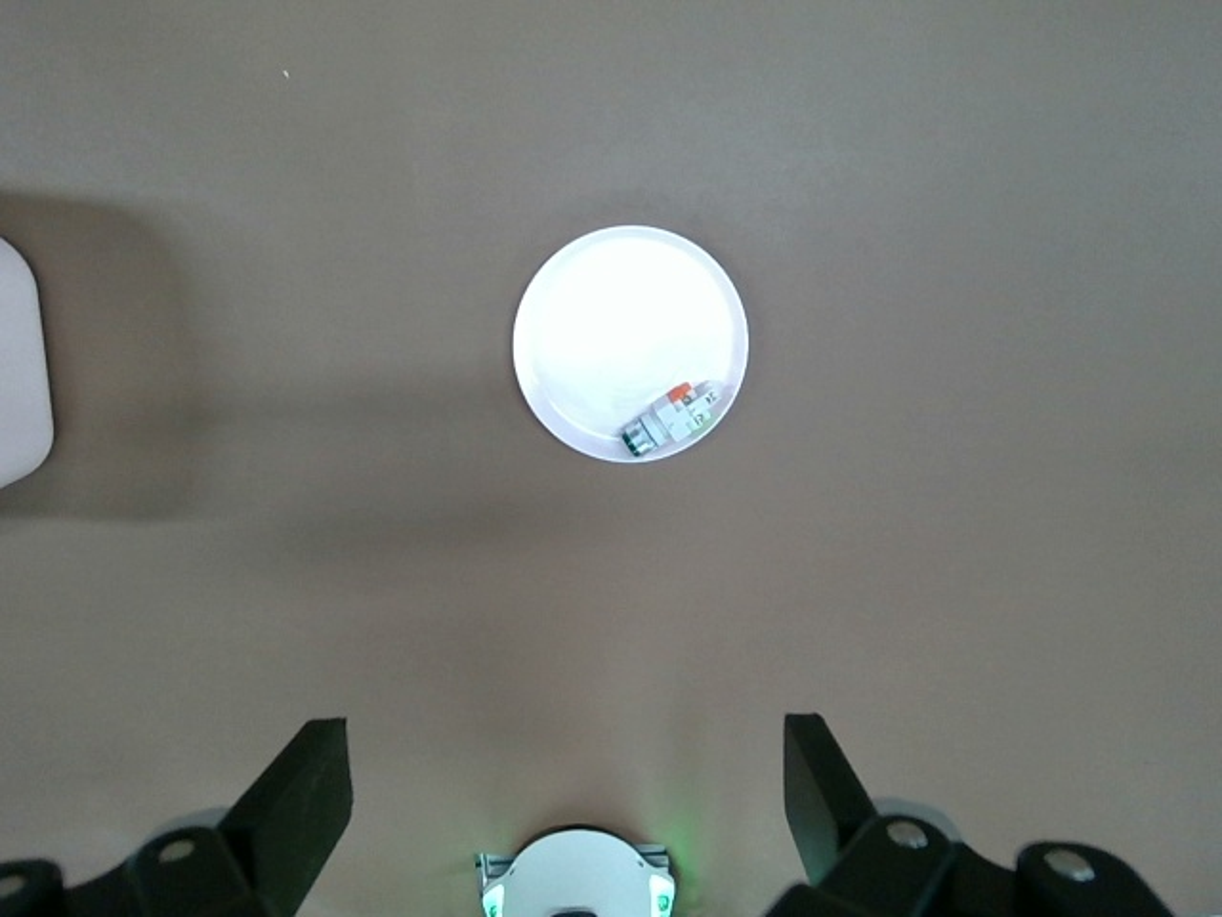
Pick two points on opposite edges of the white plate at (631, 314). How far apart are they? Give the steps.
Real size ≈ 18.4 cm
Edges: (631, 226), (631, 461)
Size in pixels = 461 - 226 = 235 px
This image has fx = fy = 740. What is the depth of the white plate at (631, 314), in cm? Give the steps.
Distance = focal length × real size / size in pixels = 740 × 18.4 / 235 = 57.9 cm
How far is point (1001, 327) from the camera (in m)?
0.601
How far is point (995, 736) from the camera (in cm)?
70.1
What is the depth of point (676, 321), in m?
0.588
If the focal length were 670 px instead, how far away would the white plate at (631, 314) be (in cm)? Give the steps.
Distance = focal length × real size / size in pixels = 670 × 18.4 / 235 = 52.5 cm
